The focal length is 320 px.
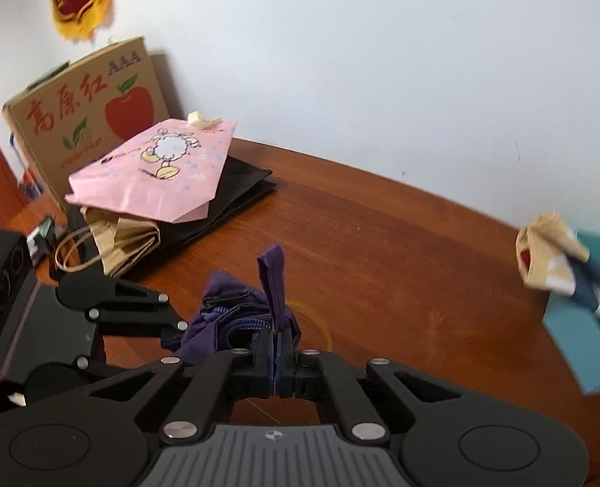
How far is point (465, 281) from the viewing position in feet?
1.36

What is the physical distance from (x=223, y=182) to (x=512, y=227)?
55.4 cm

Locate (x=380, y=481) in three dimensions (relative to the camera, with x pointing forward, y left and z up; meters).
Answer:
(0.041, -0.014, -0.039)

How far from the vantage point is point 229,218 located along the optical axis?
0.56 m

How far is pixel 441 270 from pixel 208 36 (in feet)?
2.27

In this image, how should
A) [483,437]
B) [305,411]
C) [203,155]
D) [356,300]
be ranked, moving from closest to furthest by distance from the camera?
[483,437] → [305,411] → [356,300] → [203,155]

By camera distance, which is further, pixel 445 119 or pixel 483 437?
pixel 445 119

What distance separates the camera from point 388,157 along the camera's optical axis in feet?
1.91

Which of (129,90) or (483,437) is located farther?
(129,90)

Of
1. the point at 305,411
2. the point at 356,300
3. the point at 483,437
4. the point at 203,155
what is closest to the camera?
the point at 483,437

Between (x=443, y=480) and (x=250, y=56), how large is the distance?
0.73 m

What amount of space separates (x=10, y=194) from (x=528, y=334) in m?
2.52

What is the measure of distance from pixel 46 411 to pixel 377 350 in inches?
14.08

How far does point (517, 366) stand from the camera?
1.026ft

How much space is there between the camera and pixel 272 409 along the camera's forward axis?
0.32 meters

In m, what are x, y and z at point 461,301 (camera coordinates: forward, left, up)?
(0.392, -0.223, -0.076)

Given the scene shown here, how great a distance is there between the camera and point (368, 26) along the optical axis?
42.9 centimetres

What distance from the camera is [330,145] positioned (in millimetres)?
647

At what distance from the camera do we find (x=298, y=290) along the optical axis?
437 mm

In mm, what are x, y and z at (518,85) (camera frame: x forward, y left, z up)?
(344, -324, 234)

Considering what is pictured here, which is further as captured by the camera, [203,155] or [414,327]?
[203,155]

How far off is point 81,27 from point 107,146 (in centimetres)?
64.5

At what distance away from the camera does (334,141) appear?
24.98 inches
